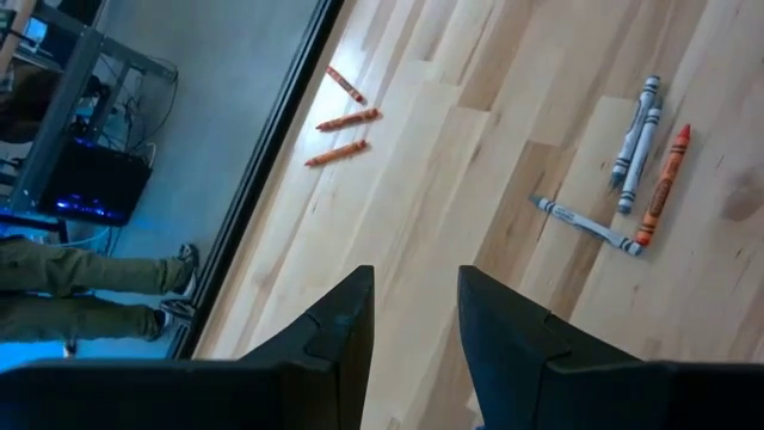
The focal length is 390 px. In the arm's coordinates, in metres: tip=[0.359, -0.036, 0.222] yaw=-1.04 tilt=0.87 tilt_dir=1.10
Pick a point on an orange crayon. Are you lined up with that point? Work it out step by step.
Orange crayon: pixel (672, 165)
Spot straight below the gripper: (565, 330)
Gap right in the image ≈ 0.090 m
Gap up in the image ≈ 0.108 m
Image right, in the arm's axes = (cos(yaw), sin(yaw)) = (cos(-1.04), sin(-1.04)) = (0.506, -0.862)
Image up, in the arm's axes = (-sin(yaw), cos(yaw)) = (0.862, 0.506)
Move = gap right · image right + gap up · image up = 0.090 · (0.506, -0.862) + 0.108 · (0.862, 0.506) = (0.139, -0.023) m
Target = tip + move = (0.359, -0.036) + (0.139, -0.023) = (0.498, -0.059) m
Distance to move = √(0.139² + (-0.023)²) = 0.141 m
Lined up (within 0.02 m)? 0.141 ≥ 0.02, so no
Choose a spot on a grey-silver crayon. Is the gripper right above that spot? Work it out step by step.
Grey-silver crayon: pixel (558, 210)
Spot straight below the gripper: (565, 330)
Gap right in the image ≈ 0.011 m
Gap up in the image ≈ 0.091 m
Image right, in the arm's axes = (cos(yaw), sin(yaw)) = (cos(-1.04), sin(-1.04)) = (0.506, -0.862)
Image up, in the arm's axes = (-sin(yaw), cos(yaw)) = (0.862, 0.506)
Move = gap right · image right + gap up · image up = 0.011 · (0.506, -0.862) + 0.091 · (0.862, 0.506) = (0.084, 0.037) m
Target = tip + move = (0.359, -0.036) + (0.084, 0.037) = (0.443, 0.001) m
Distance to move = √(0.084² + 0.037²) = 0.092 m
Lined up (within 0.02 m)? 0.092 ≥ 0.02, so no
